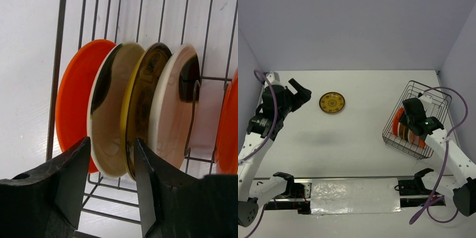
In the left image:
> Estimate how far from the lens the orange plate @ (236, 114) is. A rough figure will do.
Around 6 inches.
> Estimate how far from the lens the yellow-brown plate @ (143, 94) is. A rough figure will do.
Around 7 inches.
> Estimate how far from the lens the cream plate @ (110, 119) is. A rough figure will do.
Around 7 inches.
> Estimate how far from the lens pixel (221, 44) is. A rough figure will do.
Around 10 inches.
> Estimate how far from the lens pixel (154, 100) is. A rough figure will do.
Around 6 inches.
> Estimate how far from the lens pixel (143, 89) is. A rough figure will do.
Around 7 inches.
